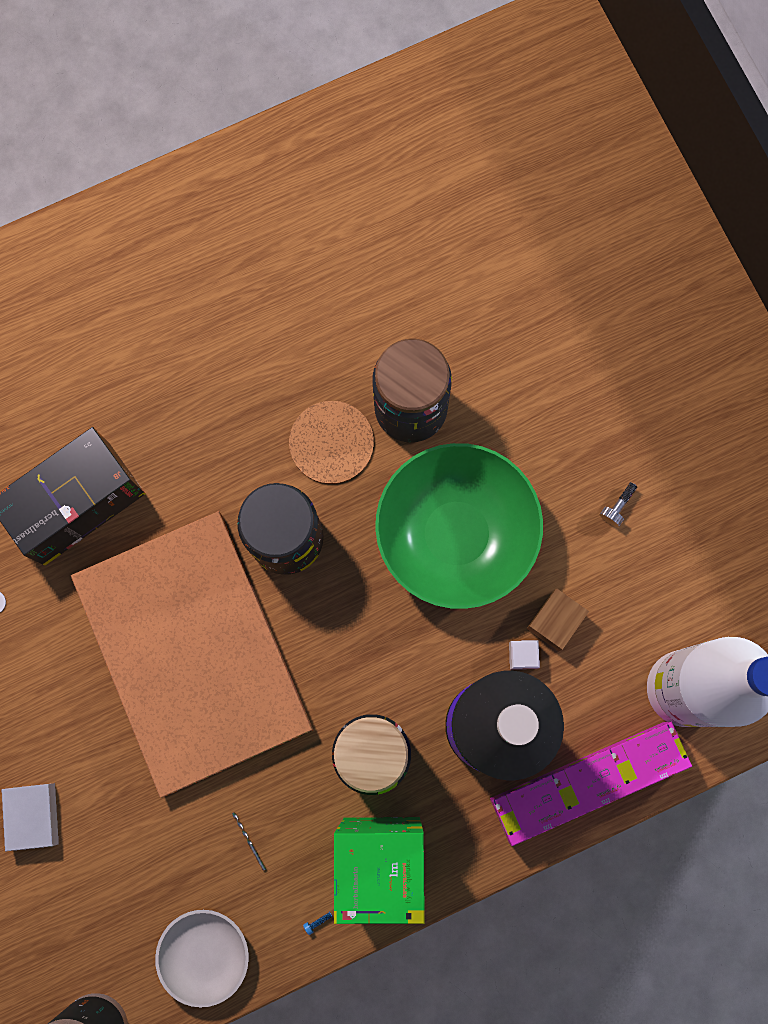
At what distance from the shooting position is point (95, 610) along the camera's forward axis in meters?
1.263

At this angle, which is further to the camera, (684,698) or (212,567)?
(212,567)

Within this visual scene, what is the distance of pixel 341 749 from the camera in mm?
1120

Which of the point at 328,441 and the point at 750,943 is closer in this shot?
the point at 328,441

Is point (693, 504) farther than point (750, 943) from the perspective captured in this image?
No

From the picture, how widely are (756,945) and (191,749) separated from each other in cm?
111.1

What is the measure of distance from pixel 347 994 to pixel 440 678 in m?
0.876

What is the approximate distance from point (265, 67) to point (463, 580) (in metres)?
1.265

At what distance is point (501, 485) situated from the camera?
1.280 m

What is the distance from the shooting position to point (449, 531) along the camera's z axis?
1292mm

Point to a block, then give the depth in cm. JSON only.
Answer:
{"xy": [557, 620], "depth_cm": 124.7}

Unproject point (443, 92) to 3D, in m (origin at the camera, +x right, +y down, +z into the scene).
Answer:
(0.064, -0.453, 1.376)

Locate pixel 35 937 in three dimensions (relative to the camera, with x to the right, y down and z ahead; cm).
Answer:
(-33.7, 41.2, 123.4)

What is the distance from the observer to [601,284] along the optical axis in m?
1.338

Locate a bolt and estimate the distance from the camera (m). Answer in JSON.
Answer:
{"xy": [618, 507], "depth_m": 1.281}

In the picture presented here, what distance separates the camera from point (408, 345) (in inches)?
47.03

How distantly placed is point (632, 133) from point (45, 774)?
2.961 feet

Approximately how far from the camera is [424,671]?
1272 millimetres

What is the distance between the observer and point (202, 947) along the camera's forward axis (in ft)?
4.024
